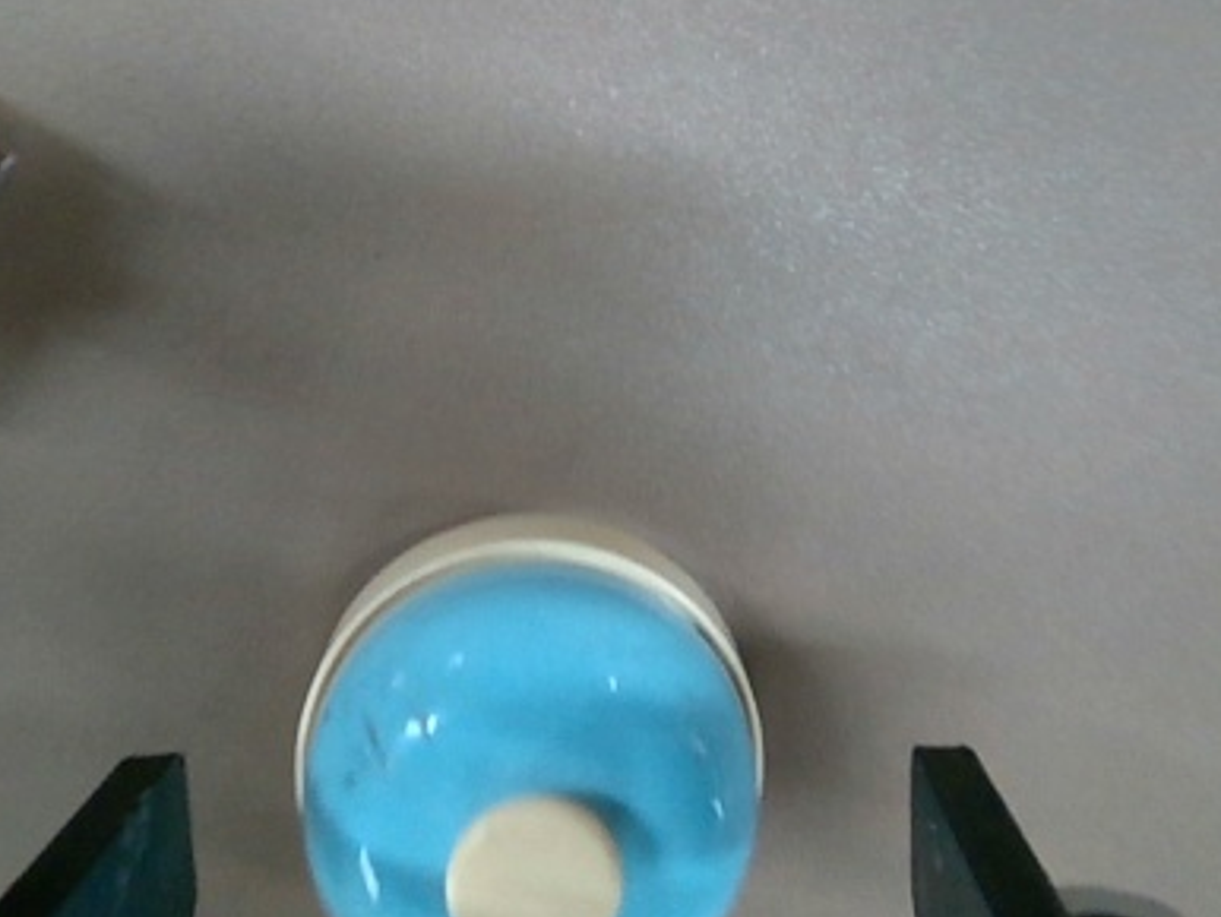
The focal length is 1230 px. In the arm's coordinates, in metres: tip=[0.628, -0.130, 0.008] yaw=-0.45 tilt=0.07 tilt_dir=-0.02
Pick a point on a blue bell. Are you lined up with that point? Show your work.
Blue bell: pixel (526, 804)
Where the gripper would land: (549, 772)
Offset right in the image: about -0.003 m
Offset up in the image: about 0.009 m, ignoring height (the point only appears below the landing spot because of the viewpoint)
Image right, in the arm's axes = (cos(yaw), sin(yaw)) = (cos(-0.45), sin(-0.45)) = (0.900, -0.435)
Image up, in the arm's axes = (-sin(yaw), cos(yaw)) = (0.435, 0.900)
Move = offset right * image right + offset up * image up = -0.003 * (0.900, -0.435) + 0.009 * (0.435, 0.900) = (0.001, 0.009) m
New position = tip + move = (0.628, -0.130) + (0.001, 0.009) = (0.629, -0.121) m
Distance to move = sqrt(0.001^2 + 0.009^2) = 0.009 m
Lined up (within 0.02 m)? 0.009 < 0.02, so yes
